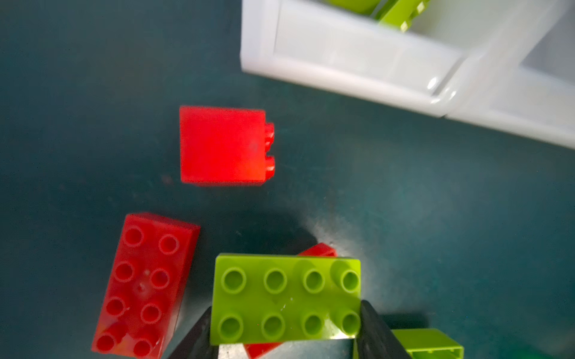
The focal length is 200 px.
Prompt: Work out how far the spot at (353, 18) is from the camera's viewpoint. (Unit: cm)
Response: I'd say 8.7cm.

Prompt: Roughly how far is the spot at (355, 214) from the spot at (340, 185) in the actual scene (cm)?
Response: Straight line: 2.2cm.

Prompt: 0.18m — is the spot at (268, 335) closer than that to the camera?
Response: Yep

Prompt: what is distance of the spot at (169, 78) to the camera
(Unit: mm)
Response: Depth: 118mm.

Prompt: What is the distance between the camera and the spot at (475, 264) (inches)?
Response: About 6.0in.

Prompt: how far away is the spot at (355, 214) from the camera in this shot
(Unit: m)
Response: I'd say 0.137m.

